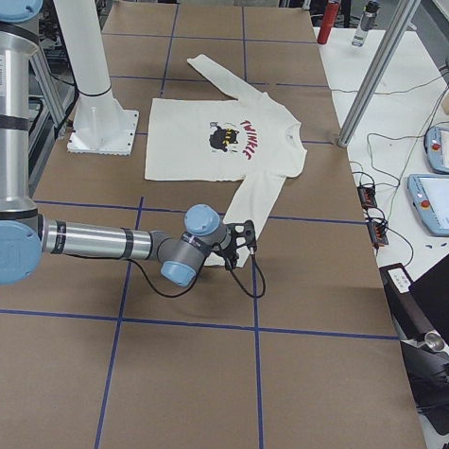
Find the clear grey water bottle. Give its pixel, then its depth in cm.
(368, 18), 196.4 cm
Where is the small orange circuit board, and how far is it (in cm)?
(366, 193), 138.1 cm
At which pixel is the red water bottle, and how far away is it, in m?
(330, 15), 1.969 m
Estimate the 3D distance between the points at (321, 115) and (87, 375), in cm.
139.2
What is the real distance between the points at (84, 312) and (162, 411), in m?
0.353
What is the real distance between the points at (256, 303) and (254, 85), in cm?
112.0
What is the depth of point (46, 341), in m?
0.985
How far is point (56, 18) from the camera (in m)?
1.073
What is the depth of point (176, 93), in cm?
165.2
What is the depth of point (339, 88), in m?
1.851
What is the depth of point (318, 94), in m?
1.641
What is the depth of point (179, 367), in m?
0.948
